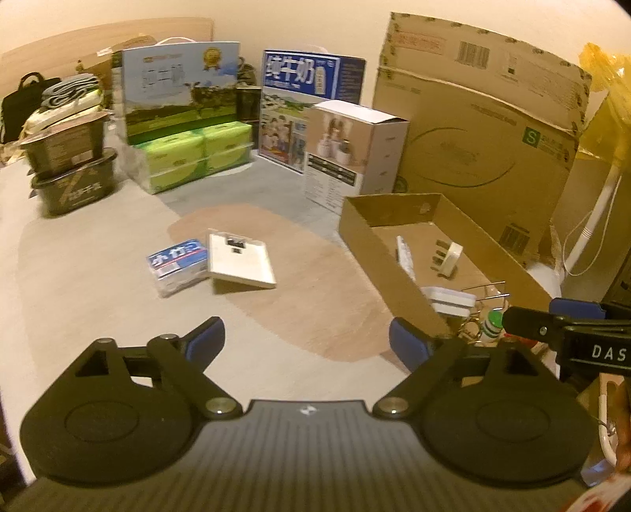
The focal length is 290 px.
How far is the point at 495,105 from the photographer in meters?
0.371

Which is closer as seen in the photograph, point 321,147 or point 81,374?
point 81,374

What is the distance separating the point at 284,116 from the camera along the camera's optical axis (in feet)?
2.030

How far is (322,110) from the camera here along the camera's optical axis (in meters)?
0.458

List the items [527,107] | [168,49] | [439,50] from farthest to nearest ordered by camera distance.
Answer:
[168,49] > [439,50] > [527,107]

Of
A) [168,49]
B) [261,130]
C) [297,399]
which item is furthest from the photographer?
[261,130]

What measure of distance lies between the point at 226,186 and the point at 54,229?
367 mm

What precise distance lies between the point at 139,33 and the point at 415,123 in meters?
1.575

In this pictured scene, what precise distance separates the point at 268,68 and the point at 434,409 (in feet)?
2.316

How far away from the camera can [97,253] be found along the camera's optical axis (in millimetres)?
371

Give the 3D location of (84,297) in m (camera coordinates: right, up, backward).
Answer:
(-0.296, -0.063, -0.304)

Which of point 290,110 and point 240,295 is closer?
point 240,295

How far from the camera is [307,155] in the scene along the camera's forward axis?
525 millimetres

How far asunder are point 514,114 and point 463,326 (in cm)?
35.1

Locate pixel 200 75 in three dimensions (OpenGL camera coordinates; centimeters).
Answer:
(-22.7, 37.0, -51.7)

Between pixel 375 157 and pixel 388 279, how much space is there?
215 mm

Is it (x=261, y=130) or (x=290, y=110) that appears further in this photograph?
(x=261, y=130)

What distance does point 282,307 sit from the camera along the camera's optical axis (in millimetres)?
346

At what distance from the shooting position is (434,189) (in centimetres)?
51.9

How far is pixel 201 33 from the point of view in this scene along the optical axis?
139.2cm

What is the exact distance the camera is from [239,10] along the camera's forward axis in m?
1.268

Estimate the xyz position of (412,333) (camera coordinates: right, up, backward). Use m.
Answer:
(0.044, -0.036, -0.116)

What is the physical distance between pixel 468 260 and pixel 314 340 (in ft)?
1.044
